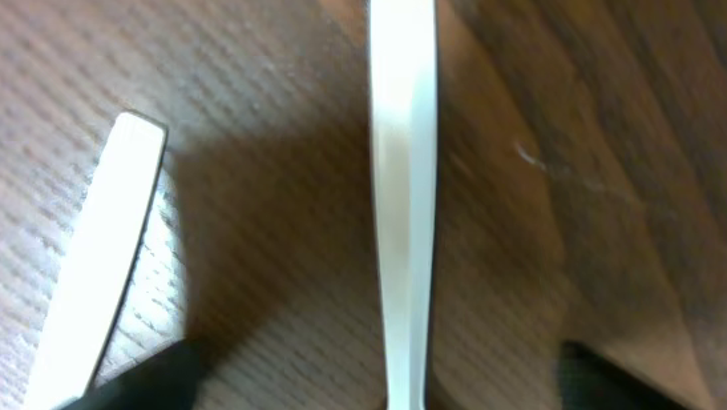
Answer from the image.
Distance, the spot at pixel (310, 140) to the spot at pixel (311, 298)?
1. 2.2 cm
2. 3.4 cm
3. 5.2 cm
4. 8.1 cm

2. 3.4 cm

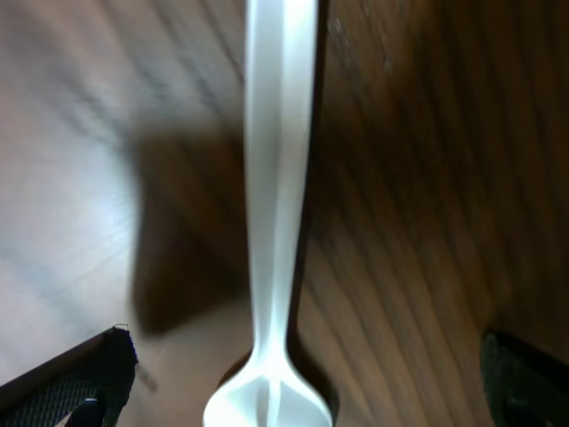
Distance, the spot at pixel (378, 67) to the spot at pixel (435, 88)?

1.1 cm

